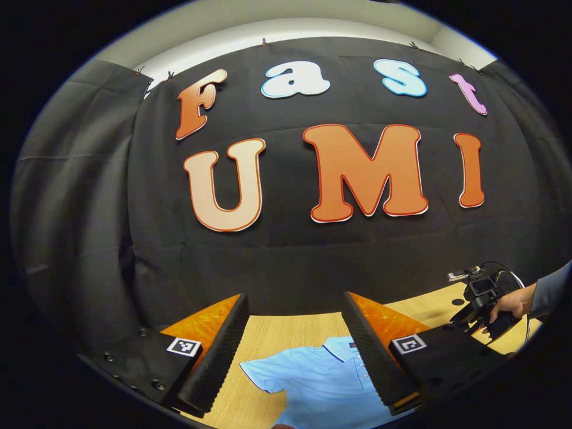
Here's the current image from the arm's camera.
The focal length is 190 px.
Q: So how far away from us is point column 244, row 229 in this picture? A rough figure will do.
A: Roughly 59 centimetres
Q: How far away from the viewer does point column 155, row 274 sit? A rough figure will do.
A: Roughly 62 centimetres
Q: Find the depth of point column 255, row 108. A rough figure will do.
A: Roughly 60 centimetres
